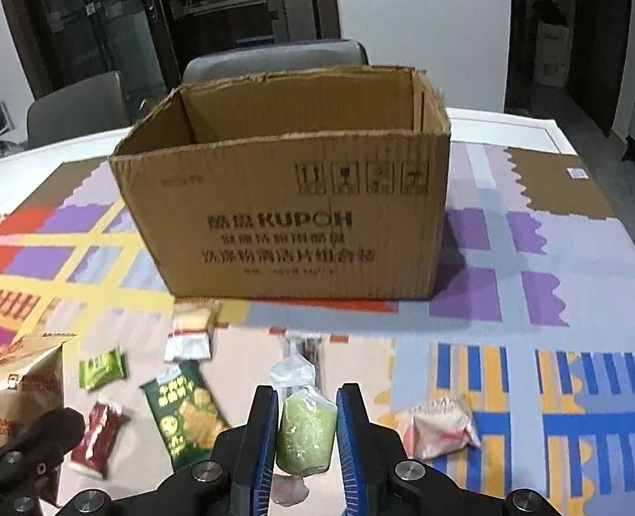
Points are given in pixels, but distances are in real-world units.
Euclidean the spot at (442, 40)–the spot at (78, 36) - 64.0 inches
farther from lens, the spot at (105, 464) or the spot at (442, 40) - the spot at (442, 40)
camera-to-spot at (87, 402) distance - 10.7 inches
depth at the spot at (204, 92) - 13.8 inches
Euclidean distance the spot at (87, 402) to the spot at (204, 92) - 12.0 inches
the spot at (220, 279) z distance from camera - 12.7 inches
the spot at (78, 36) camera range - 55.9 inches
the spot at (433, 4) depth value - 42.8 inches
